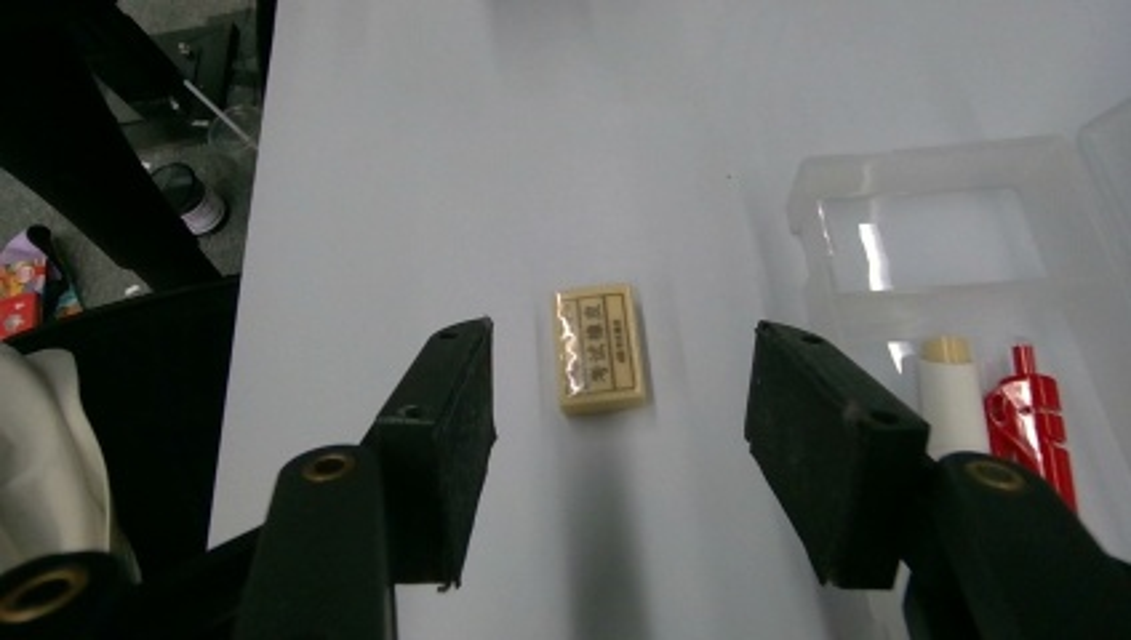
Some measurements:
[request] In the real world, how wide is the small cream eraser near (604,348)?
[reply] 22 millimetres.
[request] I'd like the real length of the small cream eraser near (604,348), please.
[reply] 34 millimetres.
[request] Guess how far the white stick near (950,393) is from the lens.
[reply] 141 millimetres.
